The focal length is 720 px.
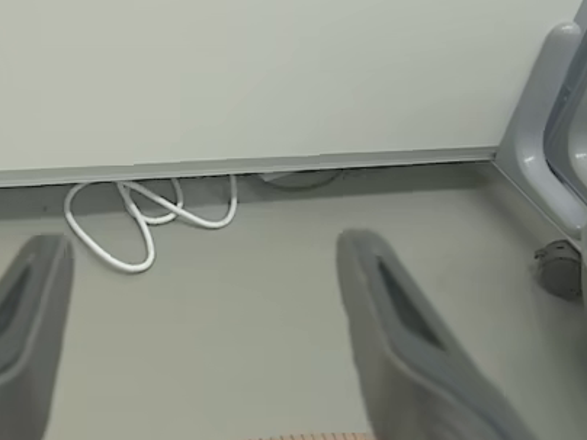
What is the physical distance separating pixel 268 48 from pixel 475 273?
13.69 inches

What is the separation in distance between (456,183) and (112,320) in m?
0.502

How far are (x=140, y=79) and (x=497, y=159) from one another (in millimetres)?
465

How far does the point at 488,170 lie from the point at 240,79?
1.440ft

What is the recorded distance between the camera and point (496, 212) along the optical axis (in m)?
0.922

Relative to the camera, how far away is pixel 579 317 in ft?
2.617

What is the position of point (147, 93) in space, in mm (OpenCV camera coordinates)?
(-142, -124, 678)

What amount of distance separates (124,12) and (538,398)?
1.726 ft

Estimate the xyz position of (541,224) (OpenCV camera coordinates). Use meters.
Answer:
(0.309, 0.005, 0.919)

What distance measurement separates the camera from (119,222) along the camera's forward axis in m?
0.768

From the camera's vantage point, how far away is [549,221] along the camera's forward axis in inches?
32.91

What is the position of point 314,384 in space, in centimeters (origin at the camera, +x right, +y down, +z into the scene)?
(1.9, 15.0, 65.8)

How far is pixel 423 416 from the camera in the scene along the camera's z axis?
0.074 m

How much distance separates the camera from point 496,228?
892mm

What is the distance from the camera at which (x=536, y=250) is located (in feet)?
2.868

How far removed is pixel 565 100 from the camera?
0.881 meters

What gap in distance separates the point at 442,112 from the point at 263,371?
365 millimetres

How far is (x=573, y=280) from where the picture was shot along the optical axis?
2.633 ft
